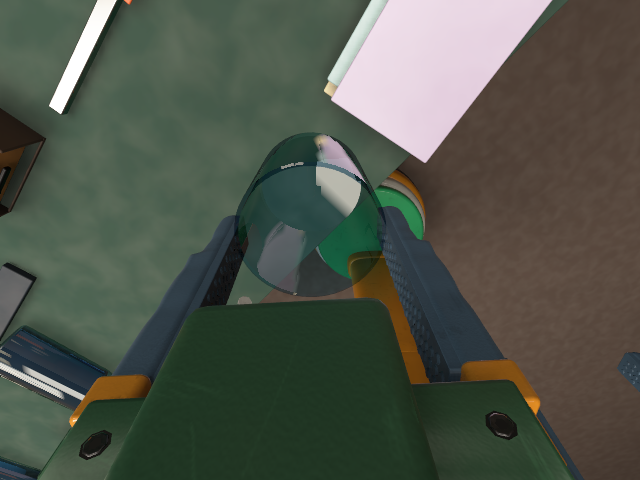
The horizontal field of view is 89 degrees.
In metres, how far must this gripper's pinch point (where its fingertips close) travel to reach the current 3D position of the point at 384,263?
0.898

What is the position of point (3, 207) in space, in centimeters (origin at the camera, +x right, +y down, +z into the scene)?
(-38.8, -4.0, 40.0)

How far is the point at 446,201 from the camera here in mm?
1227

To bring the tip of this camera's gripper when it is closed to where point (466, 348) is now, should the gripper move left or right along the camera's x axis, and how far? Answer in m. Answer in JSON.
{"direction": "right", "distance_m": 0.040}

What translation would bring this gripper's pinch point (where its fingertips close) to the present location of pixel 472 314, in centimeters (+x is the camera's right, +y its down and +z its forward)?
(4.7, 2.8, -7.7)

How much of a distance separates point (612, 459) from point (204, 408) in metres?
3.150

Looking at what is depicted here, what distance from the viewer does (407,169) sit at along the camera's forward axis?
116.6 centimetres

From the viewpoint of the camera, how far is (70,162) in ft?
1.243

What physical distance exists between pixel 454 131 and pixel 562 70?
352mm

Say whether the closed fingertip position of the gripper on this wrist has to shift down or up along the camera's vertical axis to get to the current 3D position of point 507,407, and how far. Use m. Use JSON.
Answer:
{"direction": "down", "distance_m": 0.036}

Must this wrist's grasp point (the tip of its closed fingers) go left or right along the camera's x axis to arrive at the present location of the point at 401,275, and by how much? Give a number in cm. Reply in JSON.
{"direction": "right", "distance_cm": 3.4}

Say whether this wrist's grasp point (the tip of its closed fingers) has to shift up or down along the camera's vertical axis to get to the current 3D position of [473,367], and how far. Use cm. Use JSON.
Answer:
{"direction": "down", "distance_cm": 3.6}

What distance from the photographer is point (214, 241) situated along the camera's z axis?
5.51 inches

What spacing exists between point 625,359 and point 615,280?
1.600 metres

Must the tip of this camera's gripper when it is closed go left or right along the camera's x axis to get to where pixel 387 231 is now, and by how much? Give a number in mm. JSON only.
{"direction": "right", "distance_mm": 34}

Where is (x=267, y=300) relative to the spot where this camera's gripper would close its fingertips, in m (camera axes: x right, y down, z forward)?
(-0.228, 0.275, 1.279)

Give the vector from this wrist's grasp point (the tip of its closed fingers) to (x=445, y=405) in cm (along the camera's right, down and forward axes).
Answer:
(2.6, 3.6, -11.1)

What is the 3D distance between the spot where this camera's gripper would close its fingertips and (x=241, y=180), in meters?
0.249

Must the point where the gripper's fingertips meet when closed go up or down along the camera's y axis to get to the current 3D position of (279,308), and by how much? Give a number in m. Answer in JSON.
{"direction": "down", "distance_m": 0.018}

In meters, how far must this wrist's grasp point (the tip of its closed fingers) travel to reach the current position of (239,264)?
0.042
